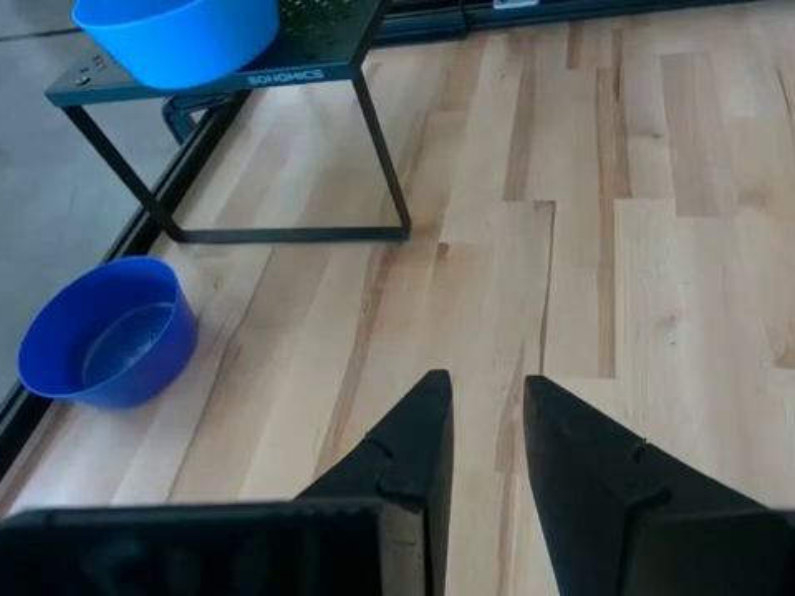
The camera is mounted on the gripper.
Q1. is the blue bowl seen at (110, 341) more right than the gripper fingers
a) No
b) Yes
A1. a

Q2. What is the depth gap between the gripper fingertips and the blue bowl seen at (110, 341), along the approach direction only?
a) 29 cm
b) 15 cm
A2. a

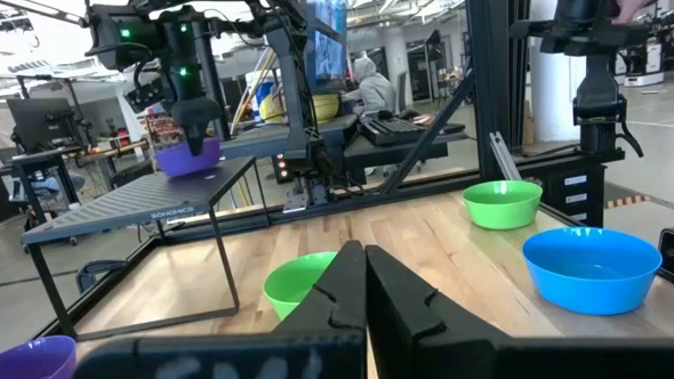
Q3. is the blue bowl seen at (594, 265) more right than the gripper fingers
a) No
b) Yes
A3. b

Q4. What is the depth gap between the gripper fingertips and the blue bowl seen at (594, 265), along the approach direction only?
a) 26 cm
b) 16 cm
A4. a

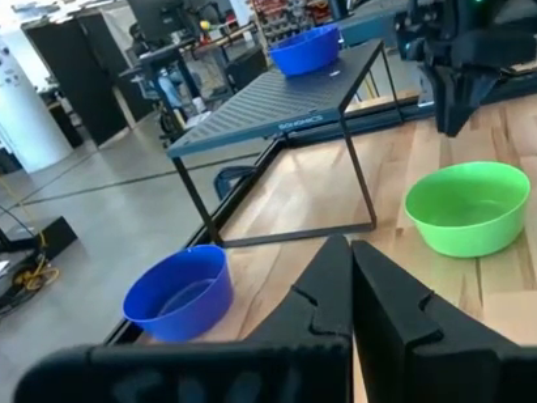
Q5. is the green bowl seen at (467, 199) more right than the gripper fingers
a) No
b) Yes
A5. b

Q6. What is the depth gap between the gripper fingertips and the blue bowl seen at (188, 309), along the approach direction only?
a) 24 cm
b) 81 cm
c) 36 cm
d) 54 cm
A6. a

